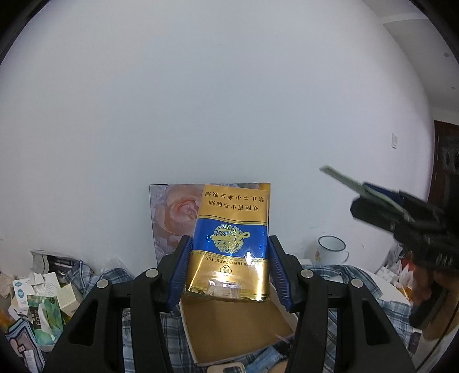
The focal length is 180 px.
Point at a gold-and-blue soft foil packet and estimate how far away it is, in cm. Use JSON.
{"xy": [228, 266], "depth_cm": 9.9}
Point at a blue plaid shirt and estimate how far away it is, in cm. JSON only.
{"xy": [172, 326], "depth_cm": 30.6}
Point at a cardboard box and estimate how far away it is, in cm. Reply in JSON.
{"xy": [222, 330], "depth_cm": 30.8}
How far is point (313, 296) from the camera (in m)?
0.061
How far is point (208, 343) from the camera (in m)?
0.273
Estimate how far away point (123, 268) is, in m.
0.402
